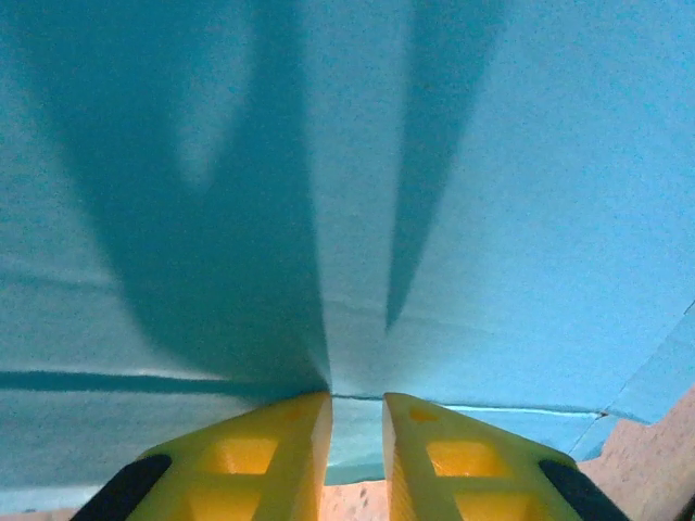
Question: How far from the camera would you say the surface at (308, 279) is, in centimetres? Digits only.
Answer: 7.7

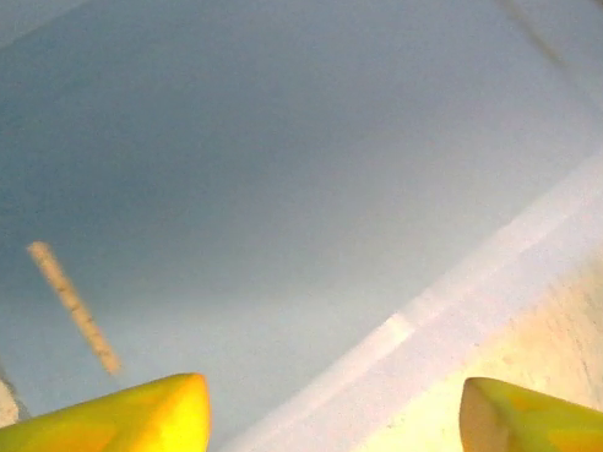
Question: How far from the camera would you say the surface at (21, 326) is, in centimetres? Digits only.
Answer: 20.2

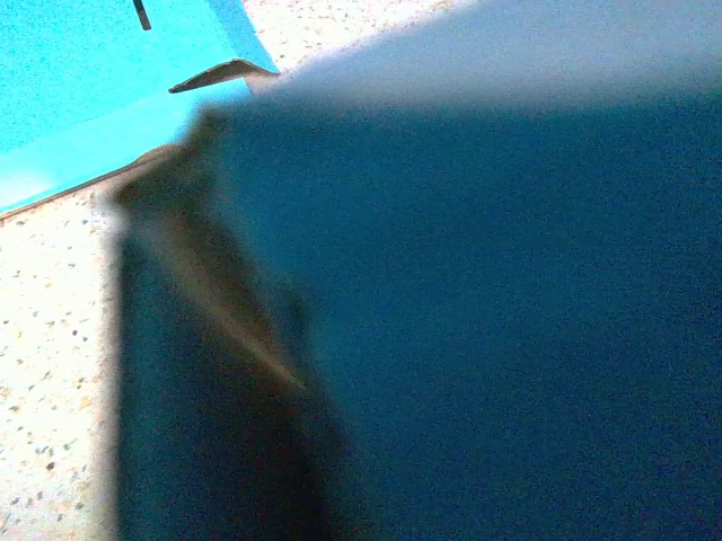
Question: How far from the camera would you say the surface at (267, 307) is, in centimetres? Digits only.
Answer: 15.8

